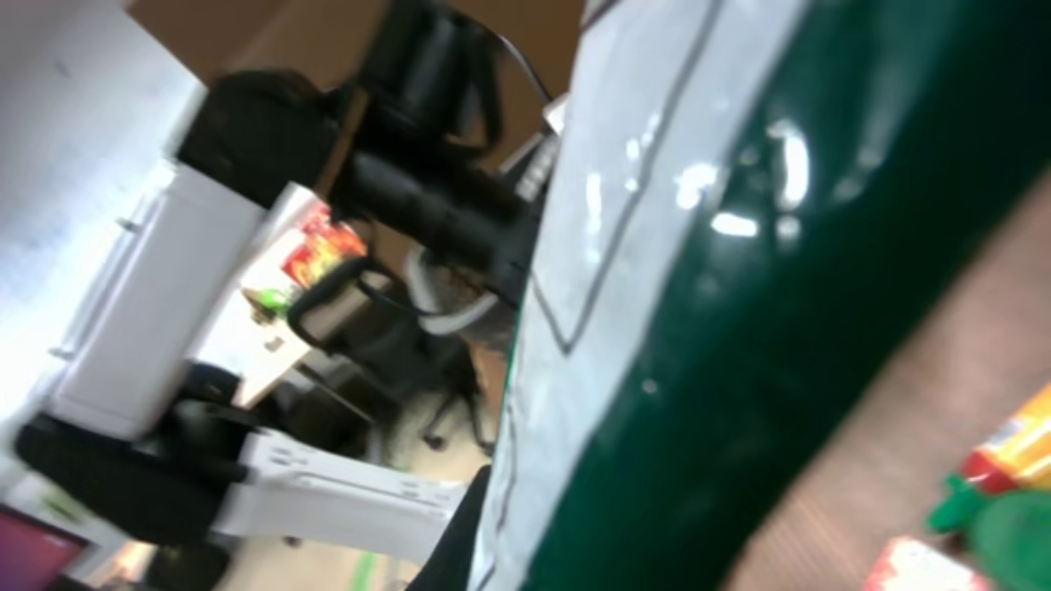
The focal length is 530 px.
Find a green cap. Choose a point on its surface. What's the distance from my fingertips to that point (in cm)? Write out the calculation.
Where the fingertips would meet: pixel (519, 489), depth ≈ 9.5 cm
Green cap: pixel (958, 509), depth ≈ 36.9 cm
Ahead = object depth - fingertip depth = 36.9 - 9.5 = 27.4 cm
Right of the fingertips ≈ 30.7 cm
Down from the fingertips ≈ 11.6 cm
Straight-line distance = √(ahead² + right² + down²) = √(27.4² + 30.7² + 11.6²) = 42.8 cm
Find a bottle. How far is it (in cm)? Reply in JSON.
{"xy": [1005, 467], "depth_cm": 35.5}
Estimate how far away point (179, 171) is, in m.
0.274
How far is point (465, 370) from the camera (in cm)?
224.7
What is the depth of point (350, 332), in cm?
201.4
